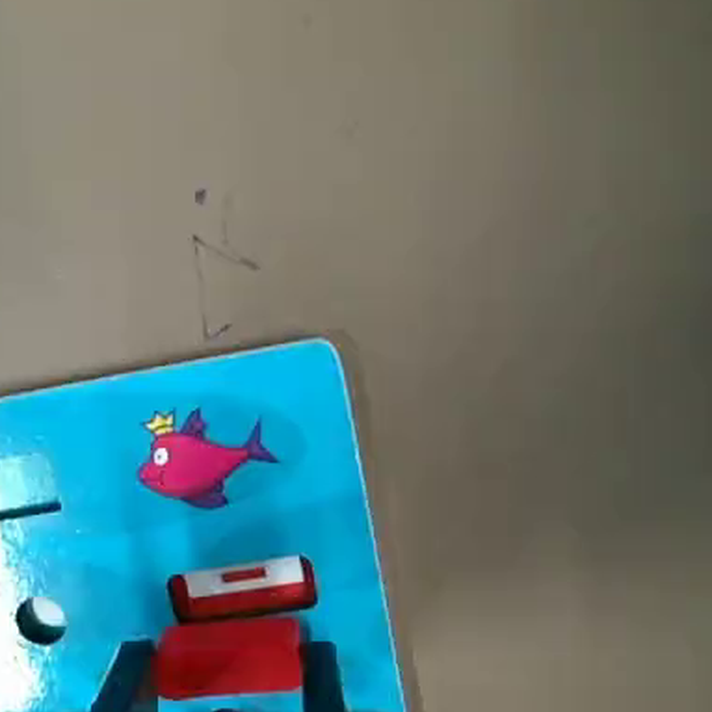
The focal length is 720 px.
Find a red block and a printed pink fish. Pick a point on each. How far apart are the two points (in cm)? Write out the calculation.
Red block: at (235, 655), depth ≈ 15.3 cm
Printed pink fish: at (188, 469), depth ≈ 16.2 cm
Gap in the image plane ≈ 4.0 cm
Depth gap = 16.2 - 15.3 = 0.9 cm
Total distance = √(gap in the image plane² + depth gap²) = √(4.0² + 0.9²) = 4.1 cm
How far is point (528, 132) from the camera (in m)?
0.14
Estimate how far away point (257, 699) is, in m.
0.17
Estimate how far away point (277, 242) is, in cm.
15.2
